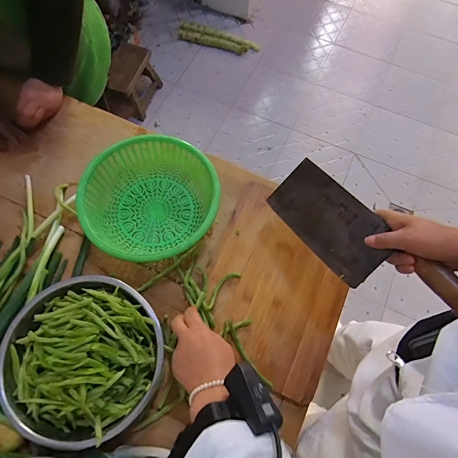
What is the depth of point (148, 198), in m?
0.566
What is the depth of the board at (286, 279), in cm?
57.9
